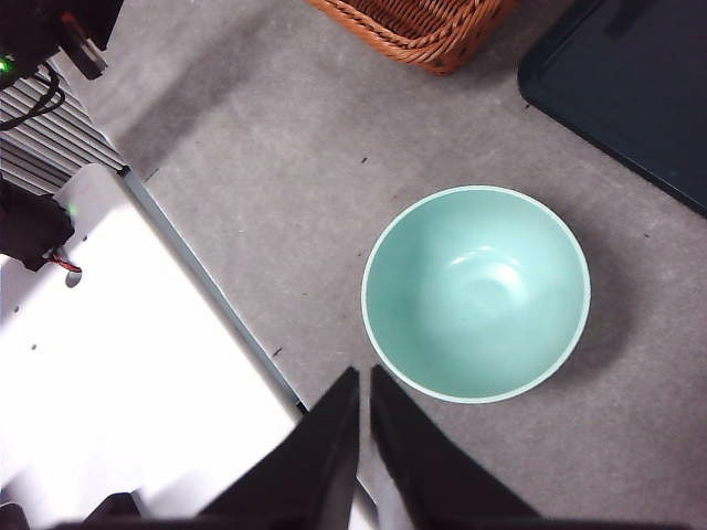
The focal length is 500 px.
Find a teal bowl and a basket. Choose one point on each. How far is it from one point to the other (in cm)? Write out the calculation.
Teal bowl: pixel (475, 293), depth ~ 31.9 cm
Basket: pixel (435, 35), depth ~ 31.4 cm
Offset across the image ~ 16.4 cm
Depth offset = 31.9 - 31.4 = 0.5 cm
Straight-line distance = sqrt(offset across the image**2 + depth offset**2) = sqrt(16.4**2 + 0.5**2) = 16.4 cm
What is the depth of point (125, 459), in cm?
37.4
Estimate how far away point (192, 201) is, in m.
0.43
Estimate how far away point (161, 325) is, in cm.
40.2
